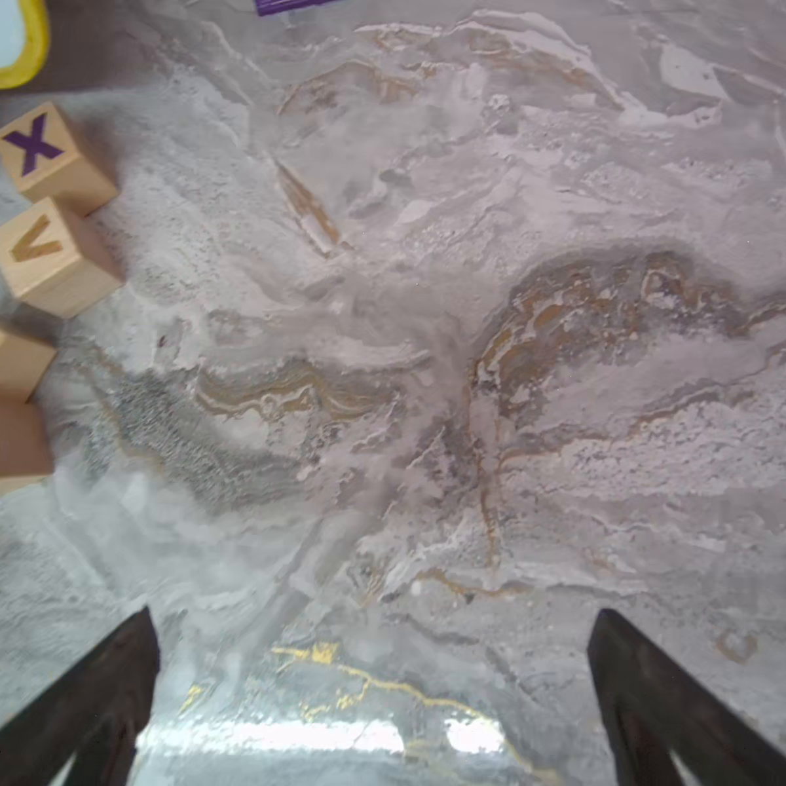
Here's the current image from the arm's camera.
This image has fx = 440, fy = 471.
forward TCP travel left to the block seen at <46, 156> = 0.14 m.
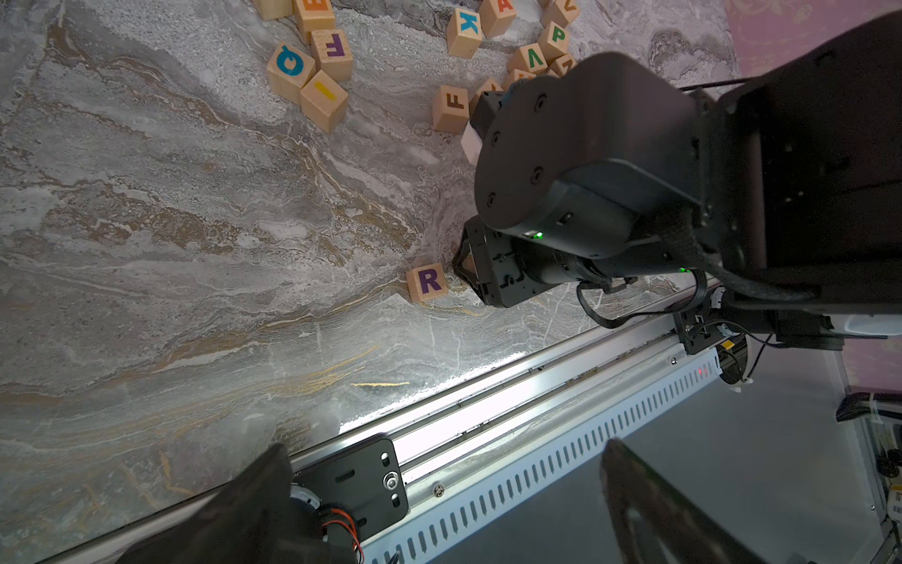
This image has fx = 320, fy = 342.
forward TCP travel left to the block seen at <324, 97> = 0.25 m.
